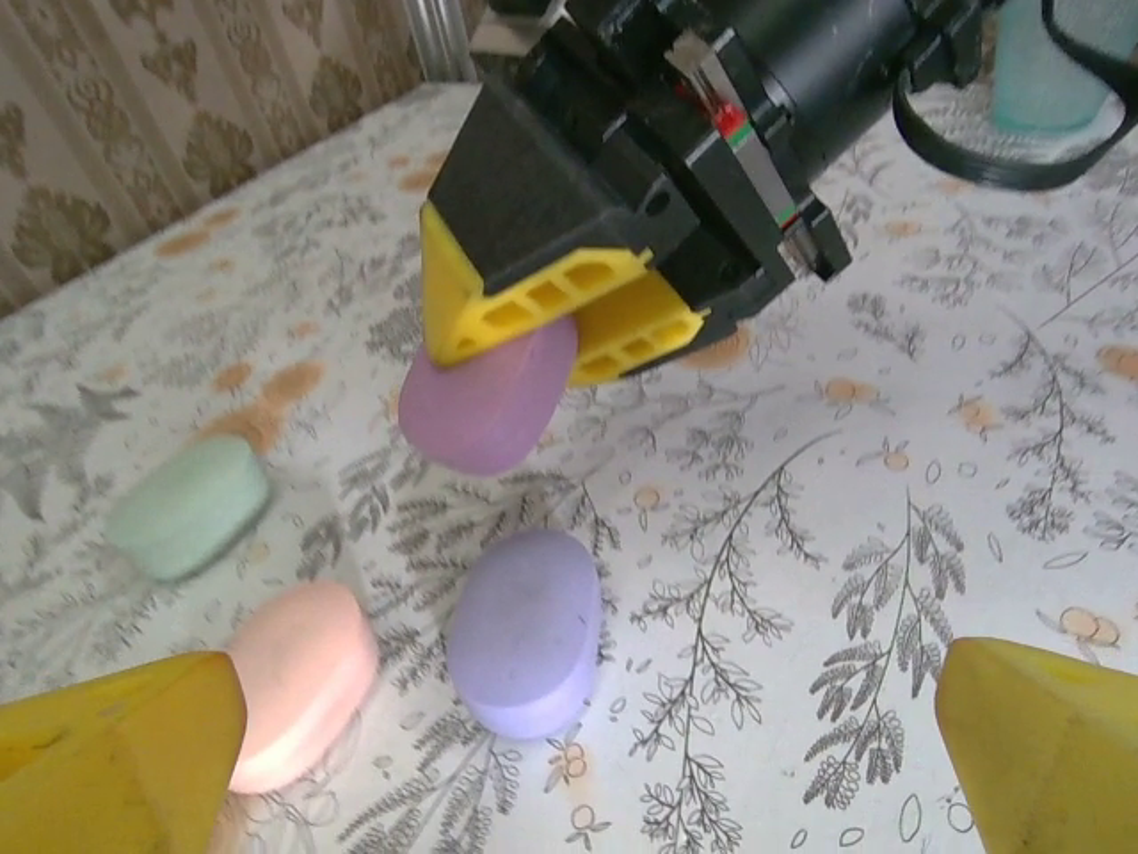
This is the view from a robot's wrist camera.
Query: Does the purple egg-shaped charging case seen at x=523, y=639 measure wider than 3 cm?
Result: yes
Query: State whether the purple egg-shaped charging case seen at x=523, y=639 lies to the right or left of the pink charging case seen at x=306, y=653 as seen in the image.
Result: right
